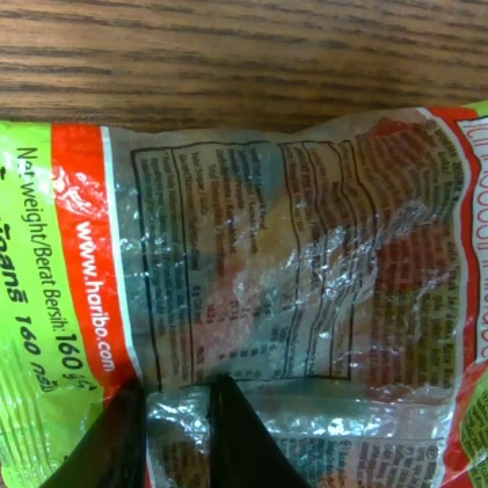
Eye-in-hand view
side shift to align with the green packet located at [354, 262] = 34mm right
